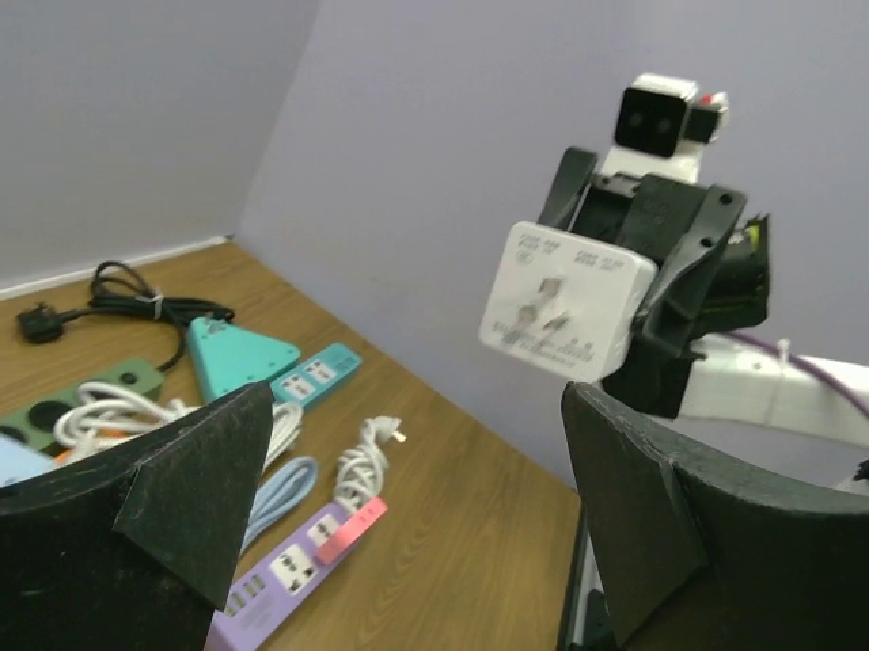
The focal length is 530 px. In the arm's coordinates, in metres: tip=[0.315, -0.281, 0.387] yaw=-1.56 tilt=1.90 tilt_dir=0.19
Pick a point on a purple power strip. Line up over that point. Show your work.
Purple power strip: at (264, 597)
Spot straight below the gripper: below the image
Offset right in the image: about 0.021 m
Offset up in the image: about 0.146 m
Image right, in the arm's axes = (cos(yaw), sin(yaw)) = (cos(-1.56), sin(-1.56)) = (0.011, -1.000)
Image up, in the arm's axes = (-sin(yaw), cos(yaw)) = (1.000, 0.011)
Move = offset right * image right + offset up * image up = 0.021 * (0.011, -1.000) + 0.146 * (1.000, 0.011) = (0.146, -0.019) m
Target = tip + move = (0.315, -0.281) + (0.146, -0.019) = (0.461, -0.300) m
Length of the move = sqrt(0.146^2 + (-0.019)^2) = 0.147 m
Lined up already (within 0.02 m)? 0.147 >= 0.02, so no
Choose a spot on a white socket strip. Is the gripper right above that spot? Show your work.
White socket strip: at (565, 297)
Spot straight below the gripper: below the image
Offset right in the image: about 0.060 m
Offset up in the image: about 0.087 m
Image right, in the arm's axes = (cos(yaw), sin(yaw)) = (cos(-1.56), sin(-1.56)) = (0.011, -1.000)
Image up, in the arm's axes = (-sin(yaw), cos(yaw)) = (1.000, 0.011)
Move = offset right * image right + offset up * image up = 0.060 * (0.011, -1.000) + 0.087 * (1.000, 0.011) = (0.088, -0.059) m
Target = tip + move = (0.315, -0.281) + (0.088, -0.059) = (0.403, -0.340) m
Length of the move = sqrt(0.088^2 + (-0.059)^2) = 0.106 m
Lined up (within 0.02 m)? 0.106 >= 0.02, so no
